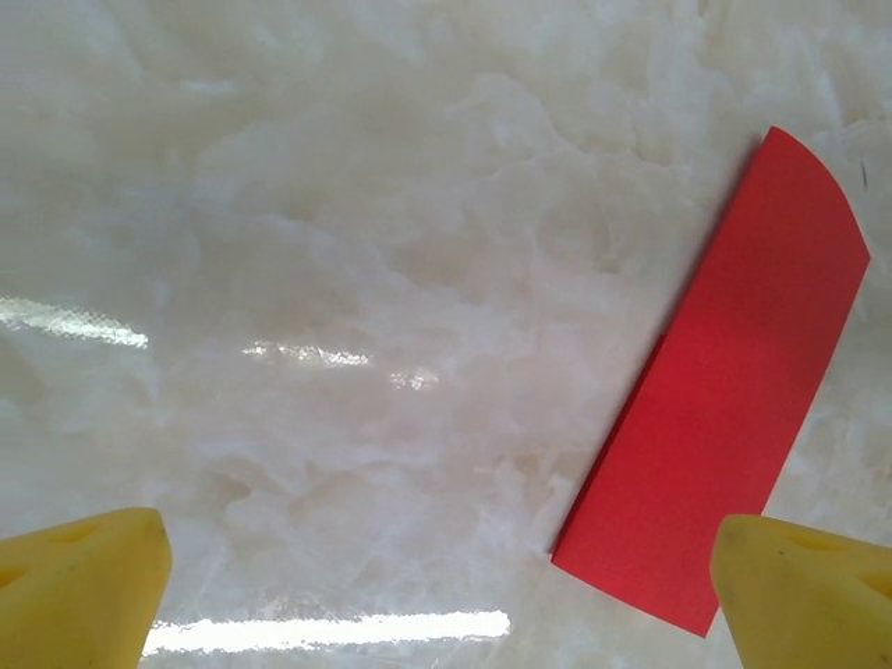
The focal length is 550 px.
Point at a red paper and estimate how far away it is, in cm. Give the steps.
Pixel: (698, 445)
Opposite edges: (625, 602), (826, 170)
Size in pixels = √((826 − 625)² + (602 − 170)²) = 476 px
Real size ≈ 20.3 cm
Depth = focal length × real size ÷ size in pixels = 550 × 20.3 ÷ 476 = 23.5 cm
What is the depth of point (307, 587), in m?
0.161
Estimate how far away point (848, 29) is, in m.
0.241
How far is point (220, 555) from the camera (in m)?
0.151
